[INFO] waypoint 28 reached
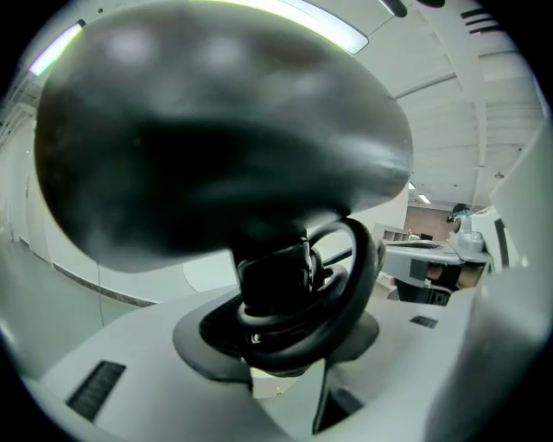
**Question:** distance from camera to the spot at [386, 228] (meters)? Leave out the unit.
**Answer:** 1.29

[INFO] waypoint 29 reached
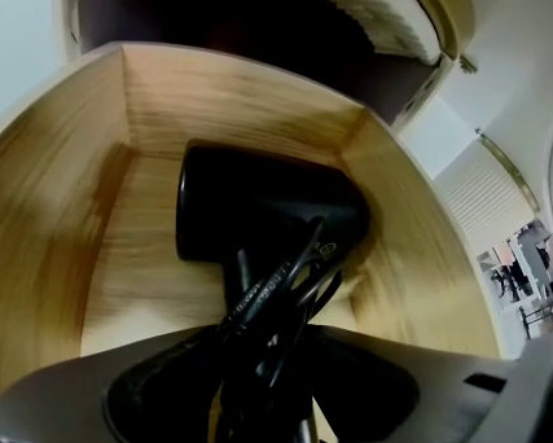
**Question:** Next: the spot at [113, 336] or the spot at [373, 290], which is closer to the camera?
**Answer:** spot at [113, 336]

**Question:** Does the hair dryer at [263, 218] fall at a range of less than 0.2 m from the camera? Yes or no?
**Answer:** Yes.

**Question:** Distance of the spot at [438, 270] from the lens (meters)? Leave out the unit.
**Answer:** 0.09

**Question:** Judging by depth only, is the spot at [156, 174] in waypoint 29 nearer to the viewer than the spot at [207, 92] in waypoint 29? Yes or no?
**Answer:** No.

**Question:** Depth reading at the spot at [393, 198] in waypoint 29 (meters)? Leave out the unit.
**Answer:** 0.12

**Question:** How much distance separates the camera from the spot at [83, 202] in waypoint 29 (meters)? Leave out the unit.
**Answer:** 0.08

